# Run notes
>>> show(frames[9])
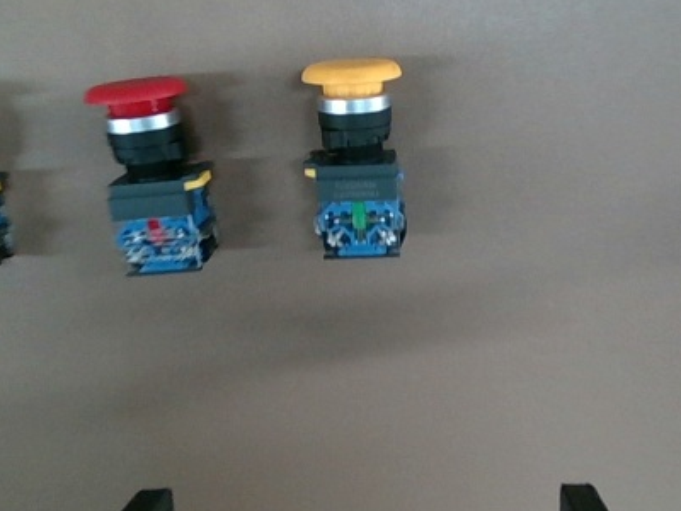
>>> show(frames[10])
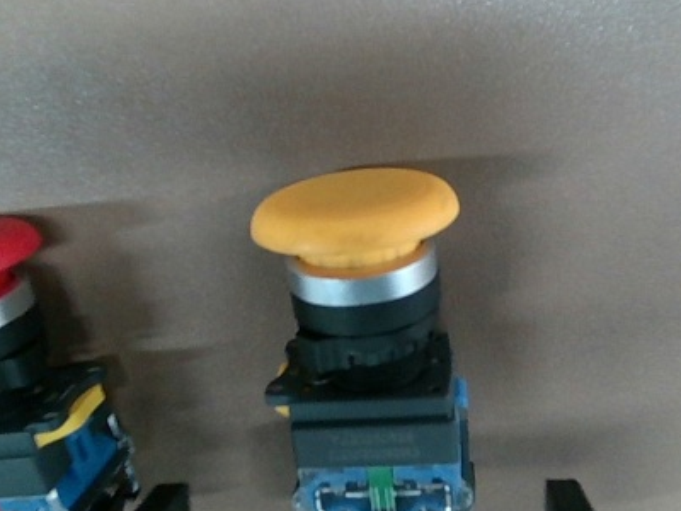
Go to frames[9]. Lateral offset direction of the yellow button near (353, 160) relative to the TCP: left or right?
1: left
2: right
1
